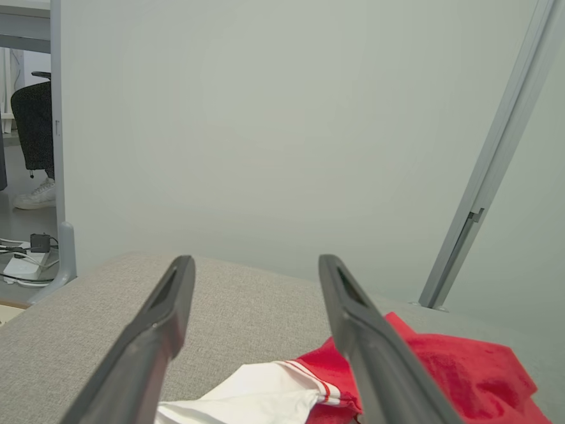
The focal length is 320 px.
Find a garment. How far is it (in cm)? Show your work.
Location: (32, 98)
Endpoints: (30, 85), (34, 169)
Size in pixels = sqrt((34 - 30)^2 + (169 - 85)^2) = 84 px
Actual size ≈ 35.8 cm
Distance = focal length * actual size / size in pixels = 320 * 35.8 / 84 = 136.4 cm
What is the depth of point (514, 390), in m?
0.204
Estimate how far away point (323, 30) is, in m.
0.616
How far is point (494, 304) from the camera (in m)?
0.750
